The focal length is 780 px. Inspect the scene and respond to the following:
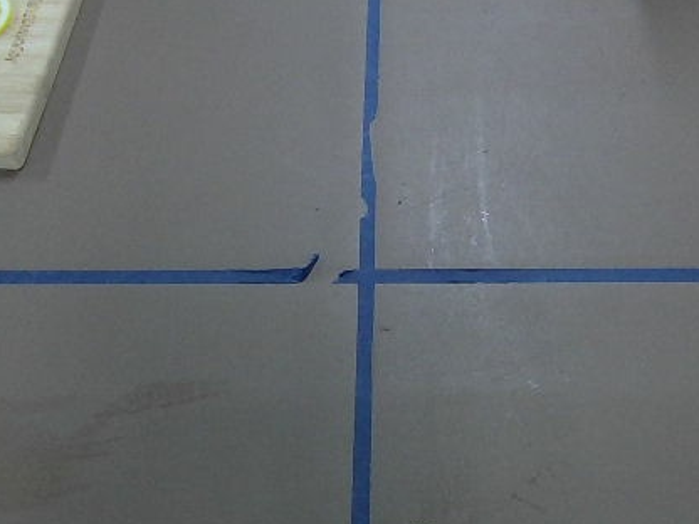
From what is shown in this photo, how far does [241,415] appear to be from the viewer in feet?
1.449

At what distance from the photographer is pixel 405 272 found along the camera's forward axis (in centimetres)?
48.8

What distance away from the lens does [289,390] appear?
449 millimetres

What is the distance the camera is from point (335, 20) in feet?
2.012

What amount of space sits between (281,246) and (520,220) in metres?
0.156

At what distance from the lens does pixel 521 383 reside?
0.444 meters

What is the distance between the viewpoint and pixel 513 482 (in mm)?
414

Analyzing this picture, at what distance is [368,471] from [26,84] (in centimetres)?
36.8

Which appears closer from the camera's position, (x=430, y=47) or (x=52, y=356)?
(x=52, y=356)

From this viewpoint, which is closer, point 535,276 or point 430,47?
point 535,276

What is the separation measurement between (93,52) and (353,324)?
1.013ft

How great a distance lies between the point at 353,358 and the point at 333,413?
36mm

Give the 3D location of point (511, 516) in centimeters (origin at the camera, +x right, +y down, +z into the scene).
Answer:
(8.6, 13.5, 40.4)

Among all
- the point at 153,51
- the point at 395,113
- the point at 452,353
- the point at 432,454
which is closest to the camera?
the point at 432,454

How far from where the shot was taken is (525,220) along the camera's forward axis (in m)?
0.505

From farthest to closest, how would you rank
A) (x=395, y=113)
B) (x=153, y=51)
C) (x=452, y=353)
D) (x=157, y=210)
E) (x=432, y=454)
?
(x=153, y=51) → (x=395, y=113) → (x=157, y=210) → (x=452, y=353) → (x=432, y=454)

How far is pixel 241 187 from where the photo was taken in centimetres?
53.0

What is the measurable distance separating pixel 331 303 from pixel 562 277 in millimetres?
145

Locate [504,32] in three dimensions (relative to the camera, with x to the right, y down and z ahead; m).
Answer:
(0.120, -0.177, 0.599)

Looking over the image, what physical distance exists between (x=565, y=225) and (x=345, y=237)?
14.4 cm

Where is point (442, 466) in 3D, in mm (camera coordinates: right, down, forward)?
(51, 112, 420)

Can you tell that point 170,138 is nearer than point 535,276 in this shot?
No

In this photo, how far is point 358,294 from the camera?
1.578ft
